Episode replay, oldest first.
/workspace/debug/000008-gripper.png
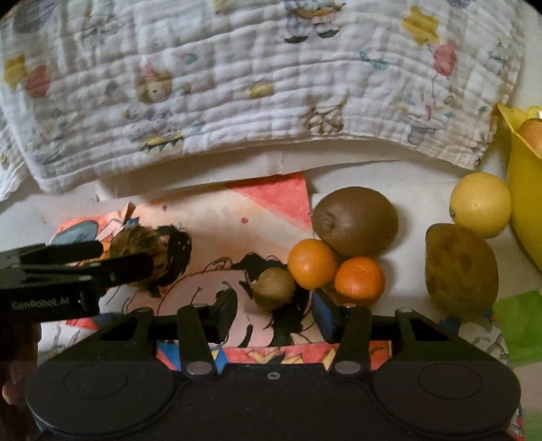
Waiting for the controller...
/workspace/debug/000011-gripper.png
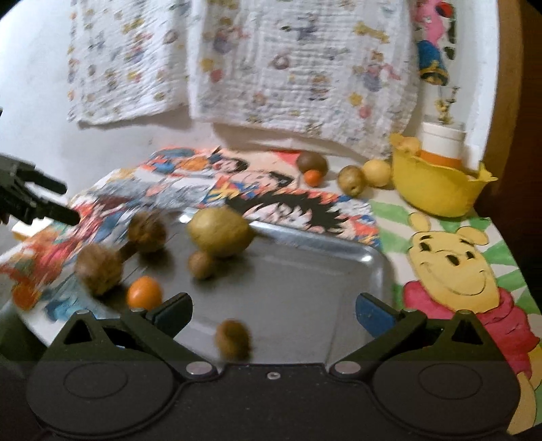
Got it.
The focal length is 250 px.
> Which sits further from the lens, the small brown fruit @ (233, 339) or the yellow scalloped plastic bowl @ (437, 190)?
The yellow scalloped plastic bowl.
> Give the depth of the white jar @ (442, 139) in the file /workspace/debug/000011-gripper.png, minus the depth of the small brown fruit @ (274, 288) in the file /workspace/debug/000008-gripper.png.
0.165 m.
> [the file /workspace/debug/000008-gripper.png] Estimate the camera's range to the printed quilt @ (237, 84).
Roughly 0.154 m.
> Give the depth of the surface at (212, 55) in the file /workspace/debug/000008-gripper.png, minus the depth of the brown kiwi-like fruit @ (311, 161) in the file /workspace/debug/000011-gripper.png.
-0.321 m.
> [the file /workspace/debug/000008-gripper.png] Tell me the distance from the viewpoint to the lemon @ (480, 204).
Roughly 0.149 m.
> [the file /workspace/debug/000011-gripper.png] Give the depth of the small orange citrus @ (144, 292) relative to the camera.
Roughly 0.193 m.
